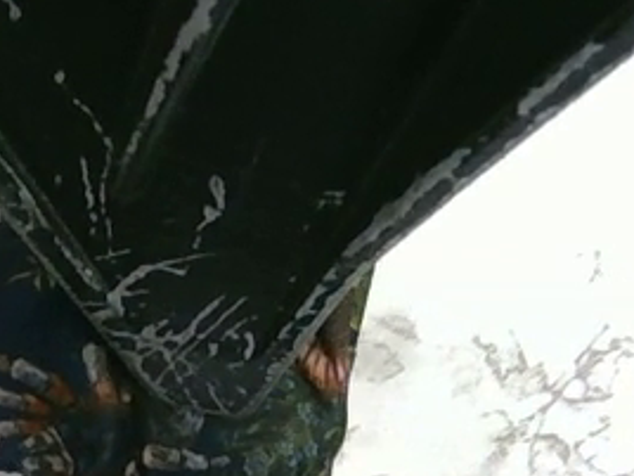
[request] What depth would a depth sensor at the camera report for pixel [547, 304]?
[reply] approximately 16.1 cm
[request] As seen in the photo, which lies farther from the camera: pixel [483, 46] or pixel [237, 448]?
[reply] pixel [237, 448]
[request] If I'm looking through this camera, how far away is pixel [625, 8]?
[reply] approximately 5.9 cm
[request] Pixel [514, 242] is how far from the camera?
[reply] approximately 15.5 cm
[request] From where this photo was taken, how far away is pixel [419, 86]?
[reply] approximately 7.5 cm
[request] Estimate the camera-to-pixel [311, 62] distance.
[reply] approximately 7.3 cm
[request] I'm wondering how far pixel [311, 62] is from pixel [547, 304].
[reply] approximately 10.0 cm
